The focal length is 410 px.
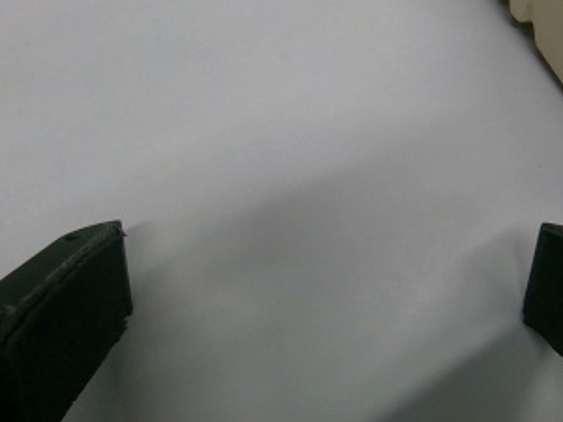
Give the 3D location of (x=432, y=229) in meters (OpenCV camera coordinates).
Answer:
(0.046, 0.006, 0.123)

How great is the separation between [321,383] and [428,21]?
0.137 metres

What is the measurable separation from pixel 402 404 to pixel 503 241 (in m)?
0.057

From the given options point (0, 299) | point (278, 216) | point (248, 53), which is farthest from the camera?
point (248, 53)

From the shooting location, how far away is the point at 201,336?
0.371 feet

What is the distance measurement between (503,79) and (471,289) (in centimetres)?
8.0

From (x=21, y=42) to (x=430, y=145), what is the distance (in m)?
0.156

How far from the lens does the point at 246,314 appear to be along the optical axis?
0.378 ft

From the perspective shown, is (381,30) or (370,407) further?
(381,30)

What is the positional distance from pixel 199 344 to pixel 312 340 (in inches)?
1.21

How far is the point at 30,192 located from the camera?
0.427ft

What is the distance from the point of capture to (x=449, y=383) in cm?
10.8

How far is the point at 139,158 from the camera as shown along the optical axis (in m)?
0.135

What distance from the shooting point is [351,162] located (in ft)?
0.436

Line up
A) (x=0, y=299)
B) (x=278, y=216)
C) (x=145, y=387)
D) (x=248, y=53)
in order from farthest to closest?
(x=248, y=53)
(x=278, y=216)
(x=145, y=387)
(x=0, y=299)

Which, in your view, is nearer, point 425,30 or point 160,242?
point 160,242

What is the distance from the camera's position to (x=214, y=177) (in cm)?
13.2

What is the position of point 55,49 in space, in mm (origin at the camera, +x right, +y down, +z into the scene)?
(-85, -61, 154)

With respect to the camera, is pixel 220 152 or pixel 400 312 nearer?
pixel 400 312

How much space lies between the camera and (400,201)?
0.127 meters

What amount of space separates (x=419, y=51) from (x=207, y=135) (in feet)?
0.279

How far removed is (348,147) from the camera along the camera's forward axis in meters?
0.135

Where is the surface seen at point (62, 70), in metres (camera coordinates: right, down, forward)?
(-0.080, -0.052, 0.150)
